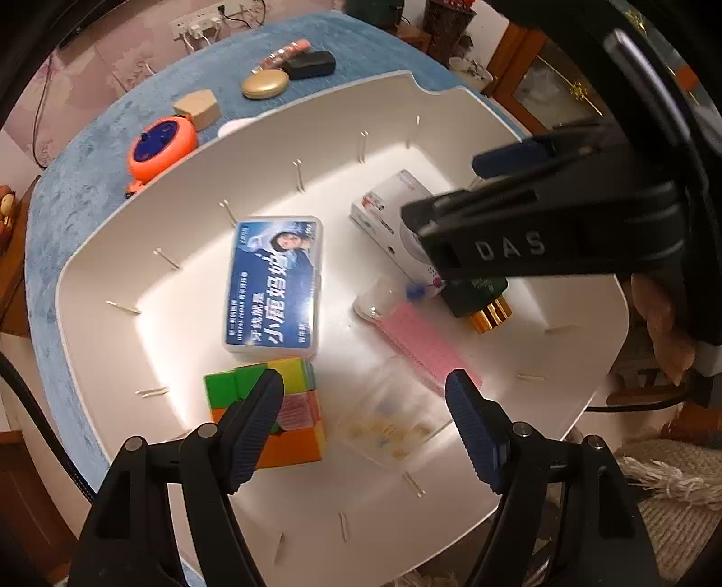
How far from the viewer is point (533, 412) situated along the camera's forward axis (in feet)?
0.470

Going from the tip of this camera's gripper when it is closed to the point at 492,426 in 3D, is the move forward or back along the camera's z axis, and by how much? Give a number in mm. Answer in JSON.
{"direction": "back", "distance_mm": 58}

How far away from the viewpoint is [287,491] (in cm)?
15.9

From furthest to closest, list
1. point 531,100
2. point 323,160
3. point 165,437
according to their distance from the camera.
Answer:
point 531,100, point 323,160, point 165,437

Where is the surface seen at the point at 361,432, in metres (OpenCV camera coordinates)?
(-0.001, 0.088, 0.174)

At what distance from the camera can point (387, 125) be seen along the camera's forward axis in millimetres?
193

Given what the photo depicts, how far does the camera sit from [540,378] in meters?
0.168

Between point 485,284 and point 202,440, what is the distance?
0.170 meters

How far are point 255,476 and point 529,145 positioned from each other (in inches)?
10.78

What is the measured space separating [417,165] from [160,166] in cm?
23.2

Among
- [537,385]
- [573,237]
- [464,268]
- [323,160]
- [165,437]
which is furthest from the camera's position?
[323,160]

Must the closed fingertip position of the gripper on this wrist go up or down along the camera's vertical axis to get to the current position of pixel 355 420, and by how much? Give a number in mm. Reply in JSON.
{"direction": "down", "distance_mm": 45}

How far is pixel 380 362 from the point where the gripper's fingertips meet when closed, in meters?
0.057

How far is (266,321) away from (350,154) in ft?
0.484

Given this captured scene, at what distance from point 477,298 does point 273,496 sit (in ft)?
0.648

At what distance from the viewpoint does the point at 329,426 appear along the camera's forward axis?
17.3cm

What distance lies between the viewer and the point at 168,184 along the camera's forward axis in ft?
0.386

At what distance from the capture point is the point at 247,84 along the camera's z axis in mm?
217

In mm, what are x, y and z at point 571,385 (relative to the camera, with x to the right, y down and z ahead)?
(132, 53, 134)

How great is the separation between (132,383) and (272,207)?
167mm

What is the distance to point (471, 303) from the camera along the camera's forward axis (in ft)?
0.552

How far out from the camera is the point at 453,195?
0.332 feet

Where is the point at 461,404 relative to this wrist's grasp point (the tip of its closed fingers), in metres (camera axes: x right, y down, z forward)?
(0.037, 0.003, -0.037)

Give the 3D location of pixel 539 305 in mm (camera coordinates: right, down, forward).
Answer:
(155, 3, 208)

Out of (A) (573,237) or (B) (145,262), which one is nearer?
(A) (573,237)

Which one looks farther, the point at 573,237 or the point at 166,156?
the point at 166,156
